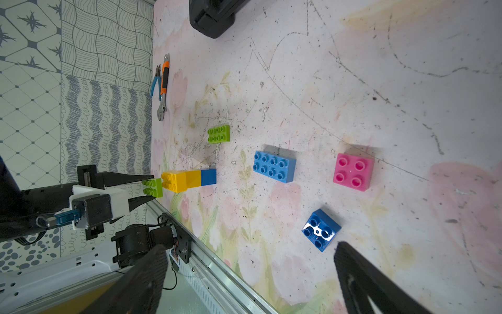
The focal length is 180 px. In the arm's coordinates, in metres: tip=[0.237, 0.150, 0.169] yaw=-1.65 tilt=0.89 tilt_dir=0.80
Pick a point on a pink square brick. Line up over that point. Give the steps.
Pink square brick: pixel (354, 167)
Where the gripper would land: (342, 205)
Gap right in the image ≈ 0.019 m
Gap up in the image ≈ 0.043 m
Image right, in the arm's axes = (cos(yaw), sin(yaw)) = (cos(-1.65), sin(-1.65)) = (-0.079, -0.997)
Image up, in the arm's axes = (-sin(yaw), cos(yaw)) = (0.997, -0.079)
Move = gap right × image right + gap up × image up = 0.019 × (-0.079, -0.997) + 0.043 × (0.997, -0.079) = (0.041, -0.022) m
New position = tip + move = (0.237, 0.150) + (0.041, -0.022) = (0.278, 0.128) m
Distance to move = √(0.041² + (-0.022)²) = 0.047 m
Lined up before moving (within 0.02 m)? 0.047 ≥ 0.02, so no
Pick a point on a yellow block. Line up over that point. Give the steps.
Yellow block: pixel (194, 173)
Where the gripper would land: (342, 205)
Gap right in the image ≈ -0.258 m
Gap up in the image ≈ 0.026 m
Image right, in the arm's axes = (cos(yaw), sin(yaw)) = (cos(-1.65), sin(-1.65)) = (-0.079, -0.997)
Image up, in the arm's axes = (-sin(yaw), cos(yaw)) = (0.997, -0.079)
Move = gap right × image right + gap up × image up = -0.258 × (-0.079, -0.997) + 0.026 × (0.997, -0.079) = (0.046, 0.255) m
New position = tip + move = (0.237, 0.150) + (0.046, 0.255) = (0.283, 0.405) m
Distance to move = √(0.046² + 0.255²) = 0.259 m
Lined up before moving (within 0.02 m)? 0.259 ≥ 0.02, so no
